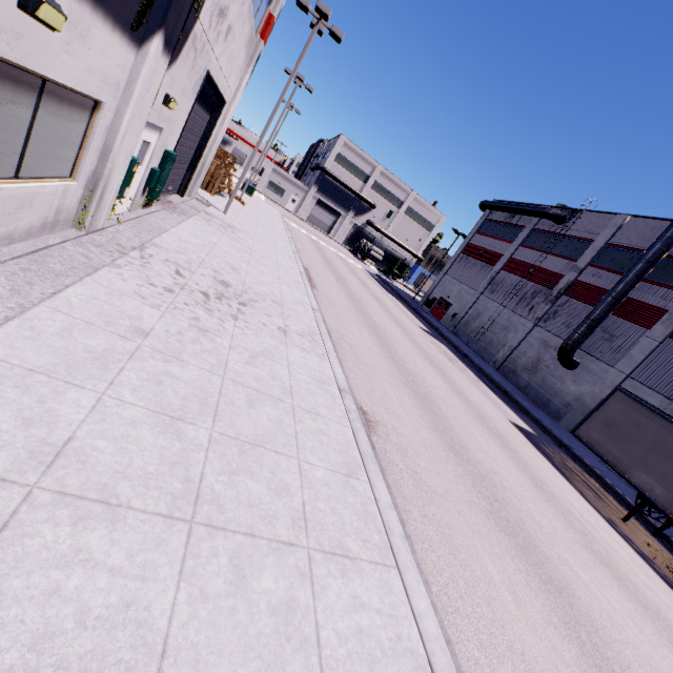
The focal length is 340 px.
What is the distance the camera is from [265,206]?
36.6 meters

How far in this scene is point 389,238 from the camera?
209 feet

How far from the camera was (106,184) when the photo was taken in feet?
22.3

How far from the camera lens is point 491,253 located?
36375 millimetres

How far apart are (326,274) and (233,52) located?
39.9 ft

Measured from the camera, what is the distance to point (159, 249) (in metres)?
8.33

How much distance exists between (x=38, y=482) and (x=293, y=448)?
2803mm

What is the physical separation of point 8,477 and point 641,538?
681 inches

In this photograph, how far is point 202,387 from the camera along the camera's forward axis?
480 cm

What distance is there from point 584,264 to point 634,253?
10.1 ft

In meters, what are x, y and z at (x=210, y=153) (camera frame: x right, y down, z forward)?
(-5.99, -8.74, 16.03)

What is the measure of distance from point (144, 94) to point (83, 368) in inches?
224

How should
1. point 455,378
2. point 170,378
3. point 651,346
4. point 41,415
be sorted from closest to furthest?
point 41,415 → point 170,378 → point 455,378 → point 651,346

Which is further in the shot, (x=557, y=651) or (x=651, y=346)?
(x=651, y=346)

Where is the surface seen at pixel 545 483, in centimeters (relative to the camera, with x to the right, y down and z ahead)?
(681, 479, 1098)

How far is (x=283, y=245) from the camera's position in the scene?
20328mm

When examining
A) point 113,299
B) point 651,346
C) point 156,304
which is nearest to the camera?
point 113,299

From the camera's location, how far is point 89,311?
4.80 metres

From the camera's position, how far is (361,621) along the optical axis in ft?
10.5

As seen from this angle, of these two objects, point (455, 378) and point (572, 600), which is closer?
point (572, 600)

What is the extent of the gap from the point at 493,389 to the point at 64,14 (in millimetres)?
22754

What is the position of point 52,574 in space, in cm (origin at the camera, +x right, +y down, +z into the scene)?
(-191, 160, 226)
